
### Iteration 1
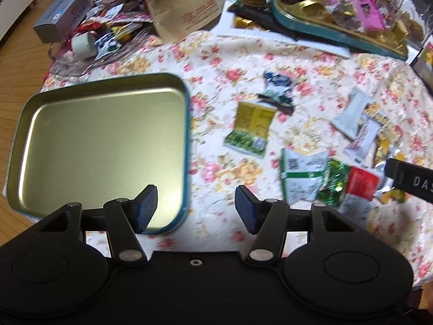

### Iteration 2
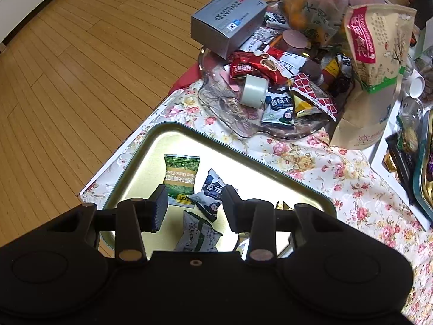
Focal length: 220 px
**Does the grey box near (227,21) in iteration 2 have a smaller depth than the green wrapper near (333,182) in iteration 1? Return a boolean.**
False

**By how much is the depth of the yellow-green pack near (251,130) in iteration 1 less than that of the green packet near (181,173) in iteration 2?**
4.9 cm

